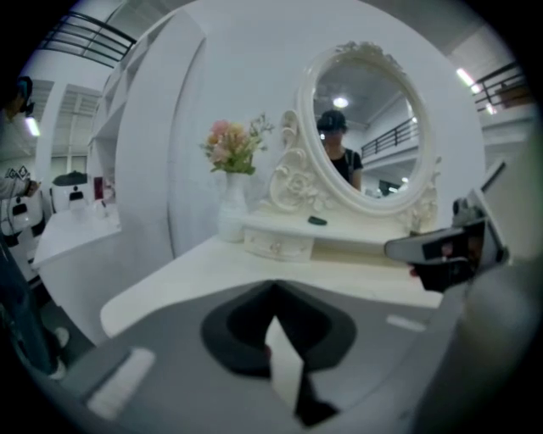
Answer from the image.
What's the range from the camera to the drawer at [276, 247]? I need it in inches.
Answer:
11.4 in
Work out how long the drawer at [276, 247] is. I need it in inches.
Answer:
6.6 in
